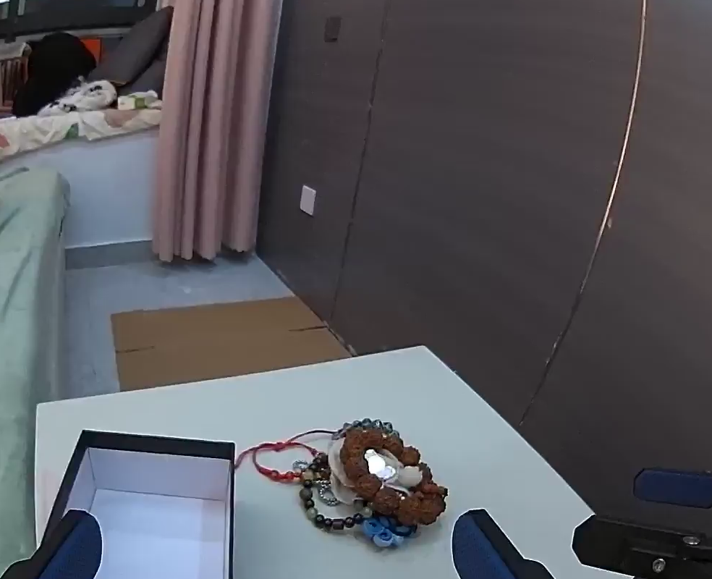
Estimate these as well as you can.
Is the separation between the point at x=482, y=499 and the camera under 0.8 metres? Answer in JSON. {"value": true}
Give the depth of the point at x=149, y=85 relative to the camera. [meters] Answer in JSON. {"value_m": 1.5}
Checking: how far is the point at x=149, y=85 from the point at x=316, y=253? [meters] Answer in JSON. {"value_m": 1.0}
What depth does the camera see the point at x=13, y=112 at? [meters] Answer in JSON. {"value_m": 1.3}
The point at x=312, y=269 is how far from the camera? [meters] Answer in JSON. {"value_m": 1.5}
